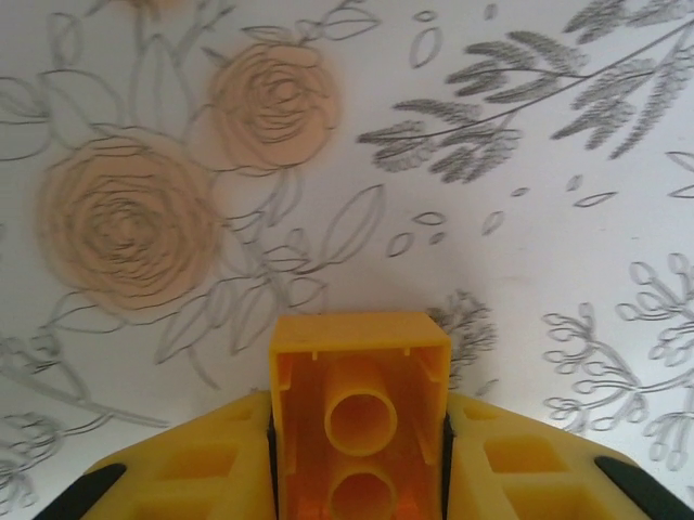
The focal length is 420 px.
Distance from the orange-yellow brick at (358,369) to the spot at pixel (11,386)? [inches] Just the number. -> 3.2
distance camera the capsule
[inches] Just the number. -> Capsule not found
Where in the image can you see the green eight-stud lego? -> Not in the image
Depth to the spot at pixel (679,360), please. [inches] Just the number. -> 4.0
